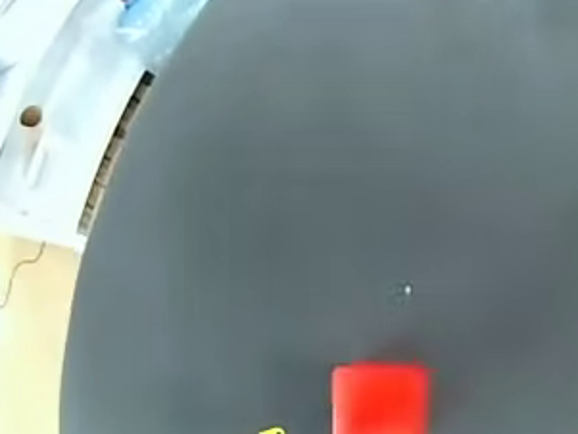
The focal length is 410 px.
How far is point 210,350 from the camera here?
0.189 m

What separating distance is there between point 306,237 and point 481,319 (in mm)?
84

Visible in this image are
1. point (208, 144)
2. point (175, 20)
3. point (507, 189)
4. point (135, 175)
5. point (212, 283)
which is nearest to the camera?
point (507, 189)

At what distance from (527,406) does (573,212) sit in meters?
0.083

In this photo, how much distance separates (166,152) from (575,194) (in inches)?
8.64

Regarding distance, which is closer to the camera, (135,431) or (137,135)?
(135,431)

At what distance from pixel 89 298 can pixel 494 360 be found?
0.784 ft

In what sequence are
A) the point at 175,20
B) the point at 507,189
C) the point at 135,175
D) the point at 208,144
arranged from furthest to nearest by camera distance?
1. the point at 175,20
2. the point at 135,175
3. the point at 208,144
4. the point at 507,189

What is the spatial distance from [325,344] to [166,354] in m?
0.092

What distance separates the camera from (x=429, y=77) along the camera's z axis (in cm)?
18.0

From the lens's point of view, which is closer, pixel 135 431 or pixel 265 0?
pixel 135 431

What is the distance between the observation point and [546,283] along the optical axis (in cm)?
13.2

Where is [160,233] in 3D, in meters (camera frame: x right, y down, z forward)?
(-0.074, 0.006, 0.223)

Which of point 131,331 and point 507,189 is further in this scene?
point 131,331

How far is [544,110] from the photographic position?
0.152 metres

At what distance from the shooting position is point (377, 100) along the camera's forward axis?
0.187 meters

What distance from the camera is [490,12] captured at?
178 mm

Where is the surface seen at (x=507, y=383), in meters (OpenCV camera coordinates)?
(0.081, 0.063, 0.128)

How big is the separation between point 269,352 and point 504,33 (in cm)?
19.2

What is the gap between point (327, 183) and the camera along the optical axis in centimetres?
18.5

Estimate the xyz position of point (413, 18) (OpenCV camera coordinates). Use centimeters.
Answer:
(5.8, -11.1, 19.5)

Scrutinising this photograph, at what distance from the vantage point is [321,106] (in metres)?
0.200

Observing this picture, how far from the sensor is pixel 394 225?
166 millimetres
